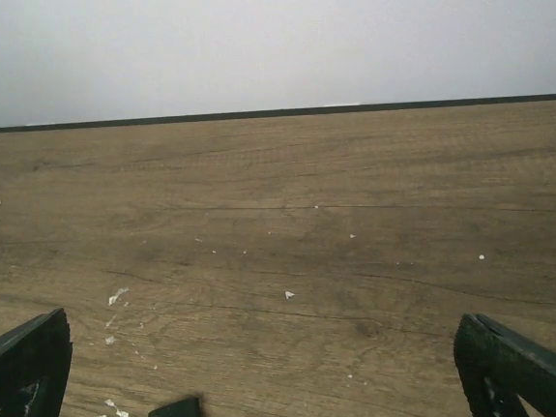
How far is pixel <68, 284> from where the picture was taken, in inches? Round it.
It's about 16 inches away.
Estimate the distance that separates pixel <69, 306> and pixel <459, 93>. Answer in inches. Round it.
I get 21 inches.
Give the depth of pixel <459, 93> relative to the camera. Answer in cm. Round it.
I'd say 51 centimetres.
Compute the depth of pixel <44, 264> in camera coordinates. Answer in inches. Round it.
Its depth is about 17 inches.
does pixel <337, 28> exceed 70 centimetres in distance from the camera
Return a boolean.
False
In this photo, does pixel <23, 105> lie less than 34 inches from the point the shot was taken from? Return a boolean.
True
